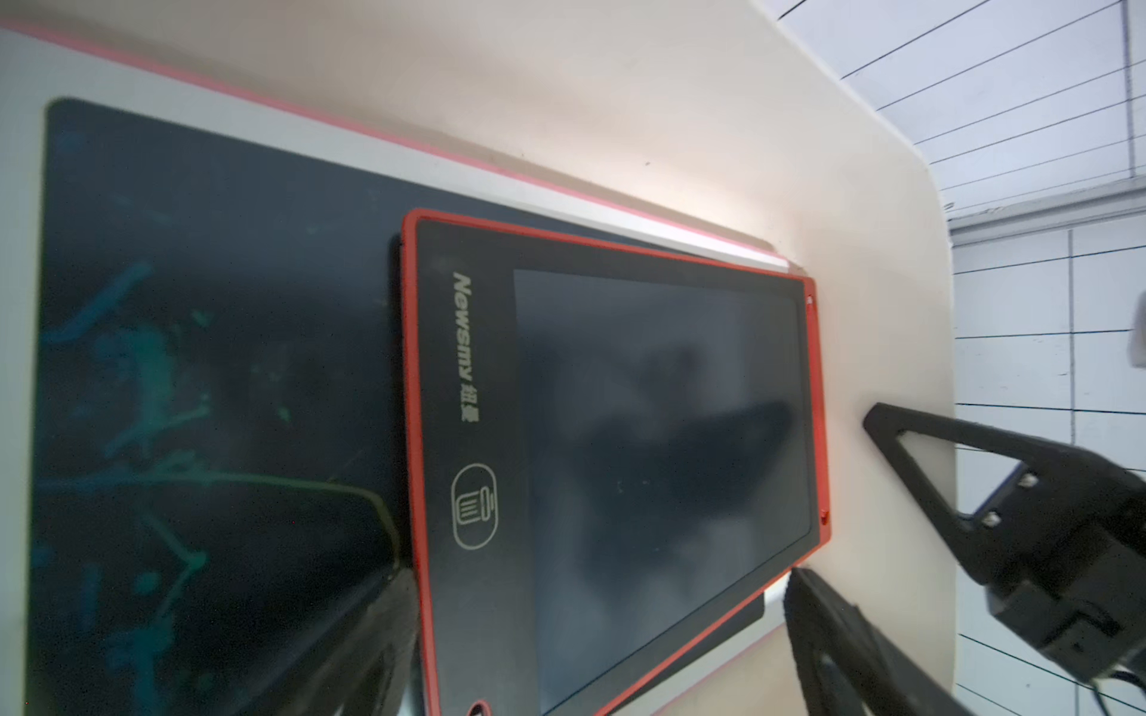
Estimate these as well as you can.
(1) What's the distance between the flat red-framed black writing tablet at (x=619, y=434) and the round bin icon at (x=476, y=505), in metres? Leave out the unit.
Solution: 0.053
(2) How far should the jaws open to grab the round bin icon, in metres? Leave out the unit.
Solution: 0.012
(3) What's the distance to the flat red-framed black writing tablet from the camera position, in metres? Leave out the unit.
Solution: 0.140
